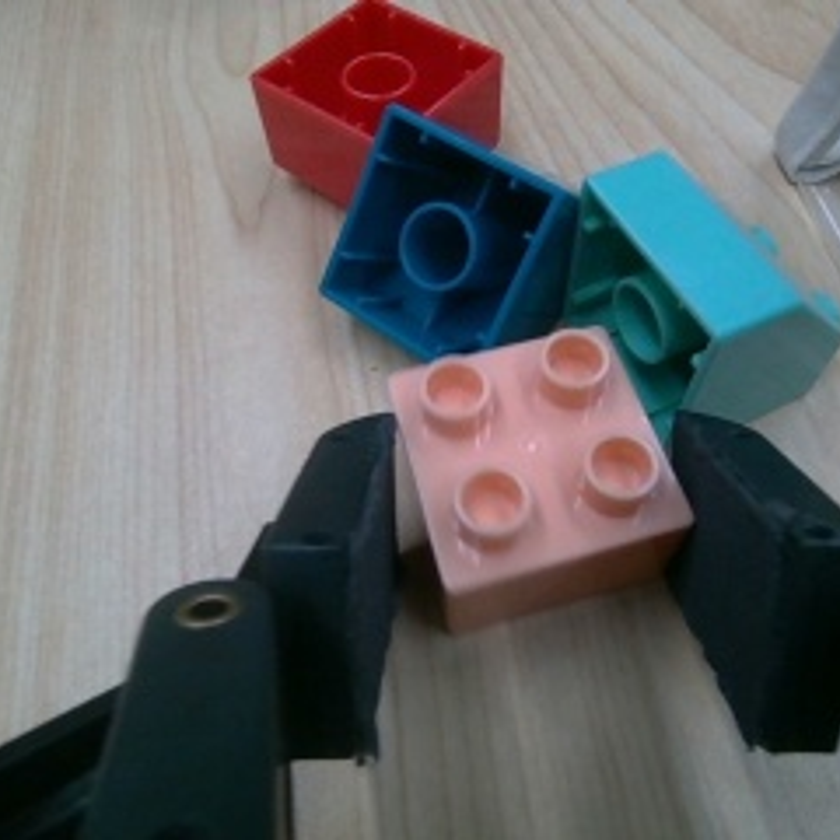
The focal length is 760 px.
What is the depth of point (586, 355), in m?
0.09
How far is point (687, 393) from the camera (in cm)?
8.7
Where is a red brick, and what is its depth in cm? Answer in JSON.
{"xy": [369, 89], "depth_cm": 13.5}
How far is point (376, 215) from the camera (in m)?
0.12
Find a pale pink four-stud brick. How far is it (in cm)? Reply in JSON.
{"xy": [537, 460], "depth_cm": 8.6}
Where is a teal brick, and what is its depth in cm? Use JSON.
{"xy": [701, 292], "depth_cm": 9.5}
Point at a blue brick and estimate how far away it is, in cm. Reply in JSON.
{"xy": [439, 246], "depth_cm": 11.7}
